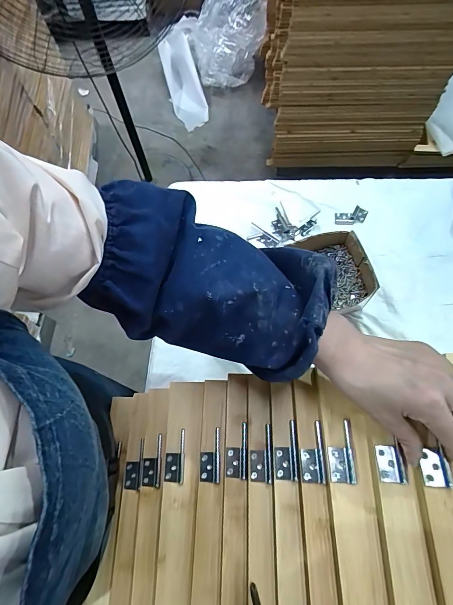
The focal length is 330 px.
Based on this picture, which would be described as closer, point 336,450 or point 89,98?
point 336,450

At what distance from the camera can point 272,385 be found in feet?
1.255

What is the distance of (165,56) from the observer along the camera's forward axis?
2.228 m

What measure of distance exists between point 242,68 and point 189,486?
2381 mm

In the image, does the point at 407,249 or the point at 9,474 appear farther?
the point at 407,249

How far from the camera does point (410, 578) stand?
0.900ft

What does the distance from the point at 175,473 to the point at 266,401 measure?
0.440 ft

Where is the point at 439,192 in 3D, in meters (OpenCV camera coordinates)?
(0.365, -0.188, 0.573)

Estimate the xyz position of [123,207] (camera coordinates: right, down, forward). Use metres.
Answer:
(-0.085, -0.078, 0.275)

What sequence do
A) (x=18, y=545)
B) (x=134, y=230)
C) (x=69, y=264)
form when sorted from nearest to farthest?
(x=18, y=545), (x=69, y=264), (x=134, y=230)

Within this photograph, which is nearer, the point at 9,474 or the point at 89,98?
the point at 9,474

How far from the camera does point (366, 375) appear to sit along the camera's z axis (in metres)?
0.273

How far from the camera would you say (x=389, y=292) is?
0.516 metres

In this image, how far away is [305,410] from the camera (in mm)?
351

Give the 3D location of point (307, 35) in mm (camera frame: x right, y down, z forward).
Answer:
(265, -873, 1095)

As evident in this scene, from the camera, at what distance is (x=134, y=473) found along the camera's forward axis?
40.9 centimetres

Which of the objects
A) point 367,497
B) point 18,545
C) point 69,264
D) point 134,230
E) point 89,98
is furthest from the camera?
point 89,98

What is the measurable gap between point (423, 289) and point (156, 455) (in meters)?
0.457

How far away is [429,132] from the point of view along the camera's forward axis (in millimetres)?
1421

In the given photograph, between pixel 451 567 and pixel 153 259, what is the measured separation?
13.49 inches

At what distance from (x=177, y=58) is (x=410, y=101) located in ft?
4.974

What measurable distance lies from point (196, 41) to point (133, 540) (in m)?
2.519

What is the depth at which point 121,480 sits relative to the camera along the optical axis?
1.387ft
